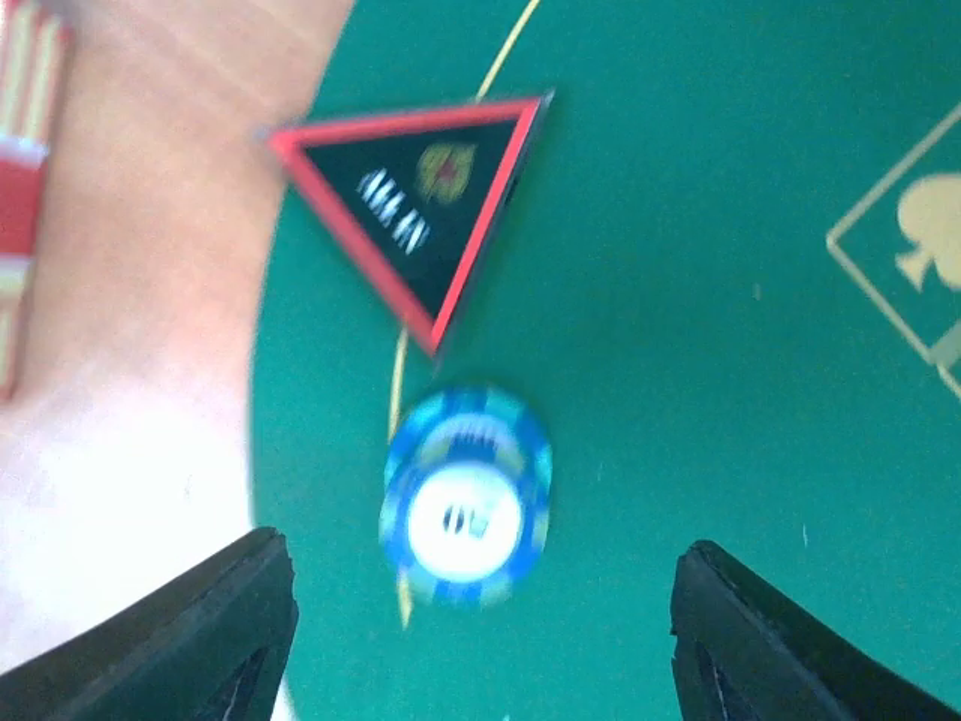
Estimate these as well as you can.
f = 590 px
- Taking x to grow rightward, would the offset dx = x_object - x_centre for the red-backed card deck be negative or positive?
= negative
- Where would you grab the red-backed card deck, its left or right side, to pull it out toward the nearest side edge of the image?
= left
